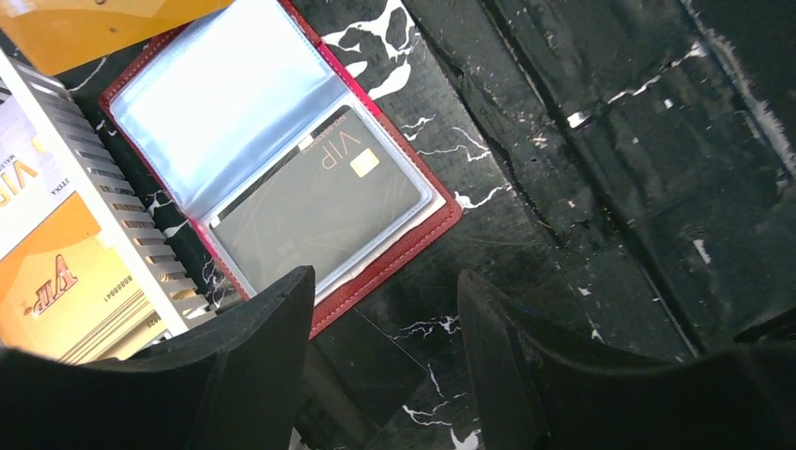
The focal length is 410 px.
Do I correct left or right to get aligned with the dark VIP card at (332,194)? Left
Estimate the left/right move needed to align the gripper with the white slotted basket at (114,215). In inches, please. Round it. 4 inches to the left
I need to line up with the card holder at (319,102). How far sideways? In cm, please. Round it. 3 centimeters to the left
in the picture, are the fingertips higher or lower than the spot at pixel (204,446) Higher
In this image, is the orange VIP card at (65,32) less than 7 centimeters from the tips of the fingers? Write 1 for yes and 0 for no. 0
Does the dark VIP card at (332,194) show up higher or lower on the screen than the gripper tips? Higher
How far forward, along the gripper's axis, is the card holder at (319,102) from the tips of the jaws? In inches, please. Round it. 3 inches
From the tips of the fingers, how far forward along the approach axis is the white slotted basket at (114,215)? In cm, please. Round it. 3 centimeters
